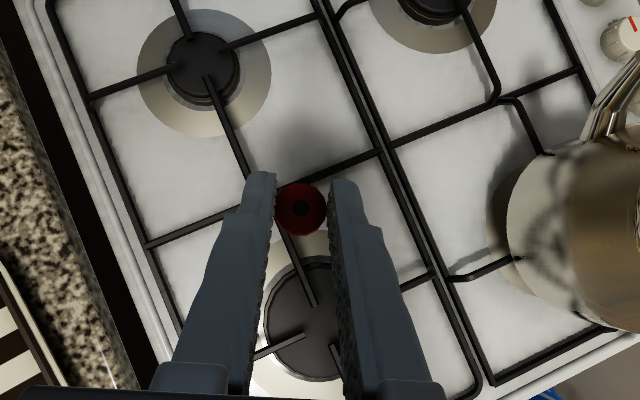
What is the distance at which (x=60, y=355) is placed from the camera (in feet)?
1.03

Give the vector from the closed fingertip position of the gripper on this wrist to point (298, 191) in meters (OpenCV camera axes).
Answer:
(-0.002, -0.001, 0.002)

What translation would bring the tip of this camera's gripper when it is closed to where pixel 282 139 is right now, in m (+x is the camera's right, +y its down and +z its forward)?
(-0.026, -0.051, 0.191)

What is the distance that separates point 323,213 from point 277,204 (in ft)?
0.06

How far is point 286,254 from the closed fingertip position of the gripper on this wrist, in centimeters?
18.8

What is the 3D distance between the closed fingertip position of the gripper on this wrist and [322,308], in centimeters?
18.7

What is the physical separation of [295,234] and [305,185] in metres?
0.02

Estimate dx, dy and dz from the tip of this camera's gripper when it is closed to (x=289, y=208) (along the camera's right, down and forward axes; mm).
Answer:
(-5, 6, -1)

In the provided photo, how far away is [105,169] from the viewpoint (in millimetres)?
343

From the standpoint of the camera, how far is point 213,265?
0.10 meters

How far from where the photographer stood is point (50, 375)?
29.5 centimetres

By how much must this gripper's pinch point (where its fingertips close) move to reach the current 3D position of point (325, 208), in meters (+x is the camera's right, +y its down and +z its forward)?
(0.010, 0.006, 0.001)

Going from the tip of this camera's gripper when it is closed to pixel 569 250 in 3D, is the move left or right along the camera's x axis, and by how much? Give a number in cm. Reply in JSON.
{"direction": "right", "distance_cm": 16.4}

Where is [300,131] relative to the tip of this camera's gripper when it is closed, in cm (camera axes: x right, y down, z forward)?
(-1.0, -5.8, 19.3)

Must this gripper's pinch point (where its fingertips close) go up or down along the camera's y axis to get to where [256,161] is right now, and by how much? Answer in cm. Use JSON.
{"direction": "up", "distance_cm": 3.1}

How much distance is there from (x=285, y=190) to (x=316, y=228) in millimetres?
20

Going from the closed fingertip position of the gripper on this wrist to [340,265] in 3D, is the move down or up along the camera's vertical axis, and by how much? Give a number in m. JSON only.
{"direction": "down", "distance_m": 0.022}

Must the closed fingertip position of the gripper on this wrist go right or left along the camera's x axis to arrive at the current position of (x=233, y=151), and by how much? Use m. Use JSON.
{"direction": "left", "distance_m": 0.061}

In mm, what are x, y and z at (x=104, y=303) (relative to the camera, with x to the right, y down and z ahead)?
(-180, 86, 340)

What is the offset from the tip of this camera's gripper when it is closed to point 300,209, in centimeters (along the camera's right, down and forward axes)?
(-0.1, 0.6, 0.0)
